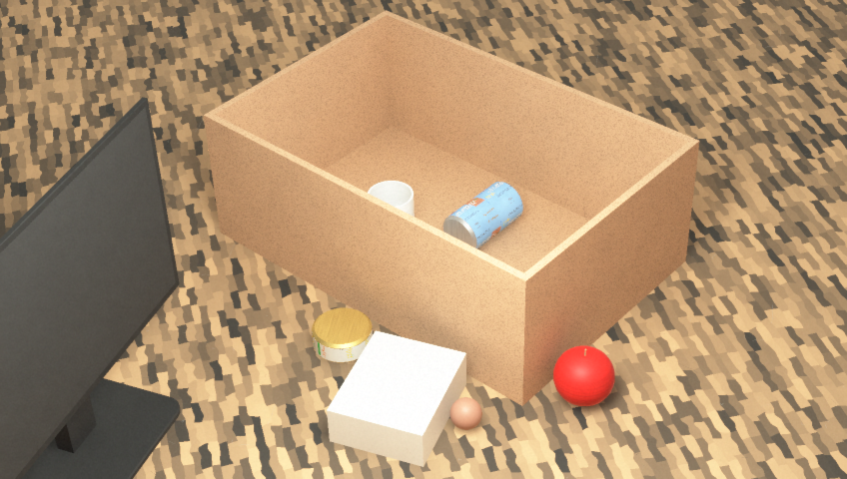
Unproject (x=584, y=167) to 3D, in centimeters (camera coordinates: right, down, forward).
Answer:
(24.7, -11.1, 217.9)

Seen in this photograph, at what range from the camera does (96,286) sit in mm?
1799

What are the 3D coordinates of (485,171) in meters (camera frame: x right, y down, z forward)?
(0.103, -0.113, 2.339)

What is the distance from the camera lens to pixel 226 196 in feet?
7.107

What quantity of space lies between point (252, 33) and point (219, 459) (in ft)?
3.613

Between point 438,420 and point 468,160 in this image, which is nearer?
point 438,420

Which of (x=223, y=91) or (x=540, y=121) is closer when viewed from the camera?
(x=540, y=121)

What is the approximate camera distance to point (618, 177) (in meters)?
2.141

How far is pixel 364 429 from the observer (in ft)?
6.014

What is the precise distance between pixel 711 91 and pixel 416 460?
3.347ft

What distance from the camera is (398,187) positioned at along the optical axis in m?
2.161

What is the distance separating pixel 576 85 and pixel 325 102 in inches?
19.96

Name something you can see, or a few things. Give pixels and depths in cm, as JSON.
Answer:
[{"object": "ball", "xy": [465, 413], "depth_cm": 185.7}]

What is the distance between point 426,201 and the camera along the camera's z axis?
227.9 centimetres

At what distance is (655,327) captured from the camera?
203.3 centimetres

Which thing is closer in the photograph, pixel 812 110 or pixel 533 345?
pixel 533 345

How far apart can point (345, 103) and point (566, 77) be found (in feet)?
1.511

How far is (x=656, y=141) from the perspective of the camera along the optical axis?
2.053 m
